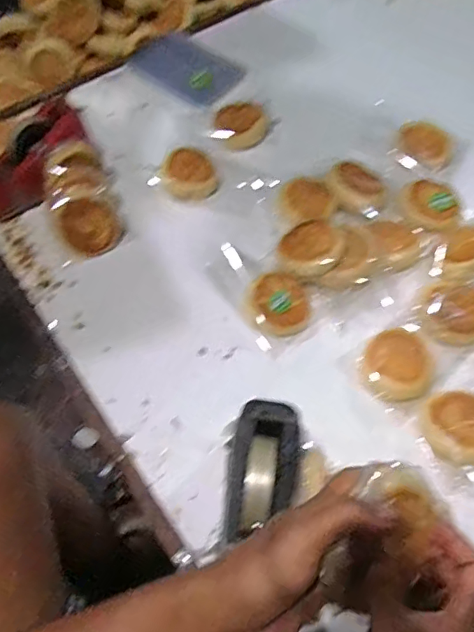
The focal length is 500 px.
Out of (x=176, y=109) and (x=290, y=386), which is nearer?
(x=290, y=386)

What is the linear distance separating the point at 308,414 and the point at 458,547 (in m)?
0.34

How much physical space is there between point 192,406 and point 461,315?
15.35 inches

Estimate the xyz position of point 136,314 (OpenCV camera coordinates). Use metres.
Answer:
(-0.149, -0.002, 0.742)

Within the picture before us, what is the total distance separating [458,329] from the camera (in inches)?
27.32

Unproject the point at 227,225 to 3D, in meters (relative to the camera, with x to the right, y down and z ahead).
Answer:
(-0.014, -0.137, 0.763)

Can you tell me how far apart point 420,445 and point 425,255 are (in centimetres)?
27.7

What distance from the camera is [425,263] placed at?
2.402 ft

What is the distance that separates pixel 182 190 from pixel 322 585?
65.4 centimetres

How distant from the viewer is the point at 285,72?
1013 mm

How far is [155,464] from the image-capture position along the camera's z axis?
63.1 cm

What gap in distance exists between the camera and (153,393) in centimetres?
67.6

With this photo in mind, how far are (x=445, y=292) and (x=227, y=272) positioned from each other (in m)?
0.31

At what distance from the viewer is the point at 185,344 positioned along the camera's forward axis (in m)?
0.71

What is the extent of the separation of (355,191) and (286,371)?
1.043 feet

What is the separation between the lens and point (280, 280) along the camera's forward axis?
0.72 m

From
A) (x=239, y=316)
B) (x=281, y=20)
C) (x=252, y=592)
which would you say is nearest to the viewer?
(x=252, y=592)

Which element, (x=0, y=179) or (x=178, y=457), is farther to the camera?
(x=0, y=179)

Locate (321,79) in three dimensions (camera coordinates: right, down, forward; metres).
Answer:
(0.171, -0.478, 1.018)

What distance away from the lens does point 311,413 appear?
0.69 meters

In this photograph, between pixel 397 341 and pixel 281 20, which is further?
pixel 281 20

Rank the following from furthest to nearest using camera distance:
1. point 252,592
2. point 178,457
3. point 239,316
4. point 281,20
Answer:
point 281,20 > point 239,316 > point 178,457 > point 252,592

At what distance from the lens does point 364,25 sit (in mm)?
980
